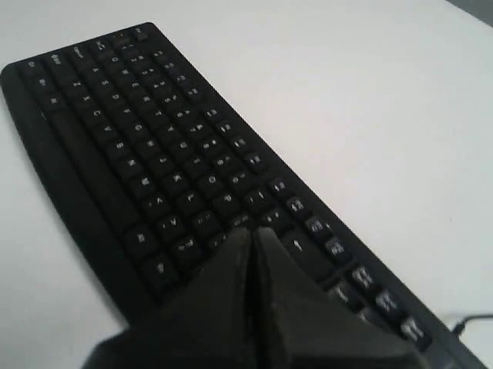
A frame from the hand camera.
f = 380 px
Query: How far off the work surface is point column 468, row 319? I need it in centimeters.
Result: approx. 0.0 cm
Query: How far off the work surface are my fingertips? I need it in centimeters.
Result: approx. 11.7 cm
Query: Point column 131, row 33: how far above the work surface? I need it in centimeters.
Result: approx. 1.6 cm
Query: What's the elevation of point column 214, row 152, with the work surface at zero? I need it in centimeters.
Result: approx. 1.8 cm
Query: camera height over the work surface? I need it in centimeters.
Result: approx. 23.3 cm
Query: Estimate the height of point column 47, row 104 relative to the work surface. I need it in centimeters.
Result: approx. 1.6 cm
